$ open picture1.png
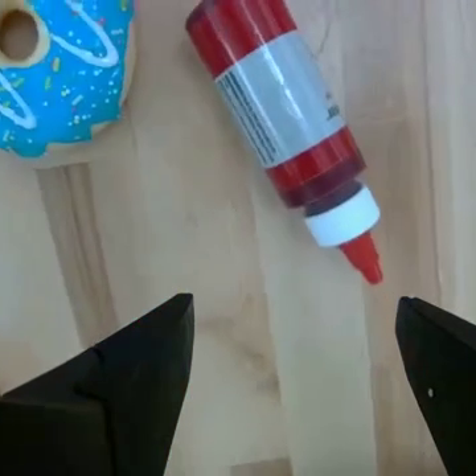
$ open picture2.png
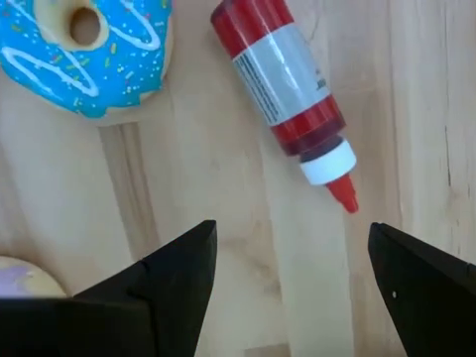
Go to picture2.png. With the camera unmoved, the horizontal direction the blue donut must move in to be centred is right.
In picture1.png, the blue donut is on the left.
